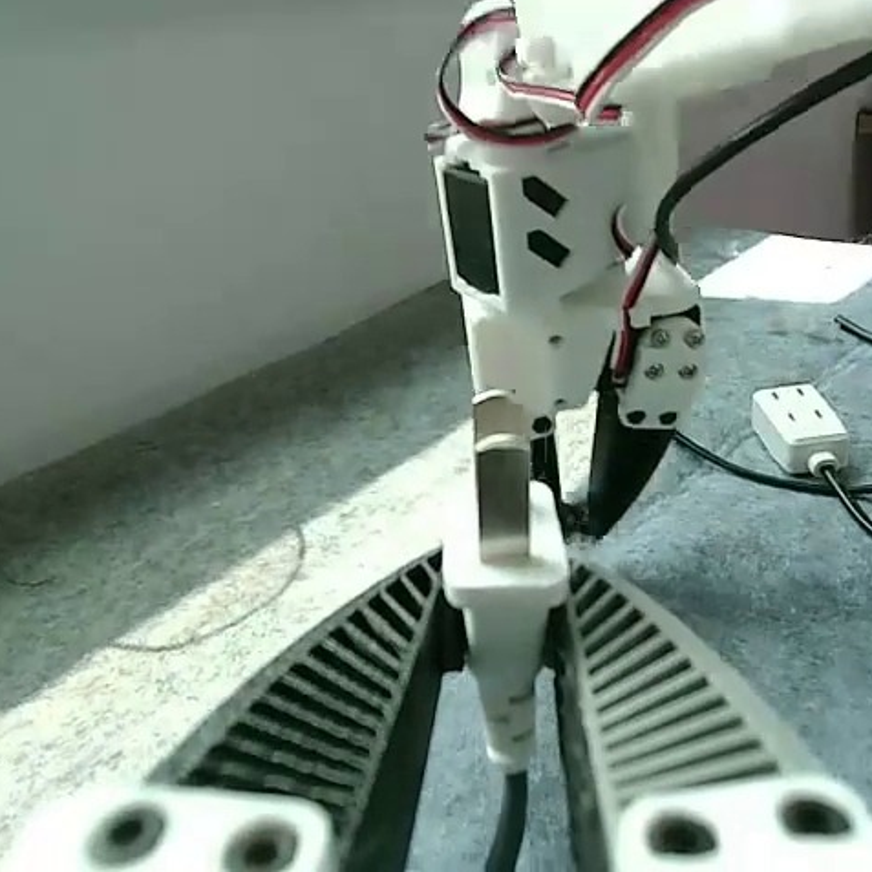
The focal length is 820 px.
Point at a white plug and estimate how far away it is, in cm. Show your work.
Location: (797, 425)
Edges: (759, 435), (841, 422)
Apparent size = sqrt((841 - 759)^2 + (435 - 422)^2) = 83 px
Actual size: about 3.7 cm
Depth = focal length * actual size / apparent size = 820 * 3.7 / 83 = 36.6 cm
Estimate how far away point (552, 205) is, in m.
0.21
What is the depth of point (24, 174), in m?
0.40
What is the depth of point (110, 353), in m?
0.46
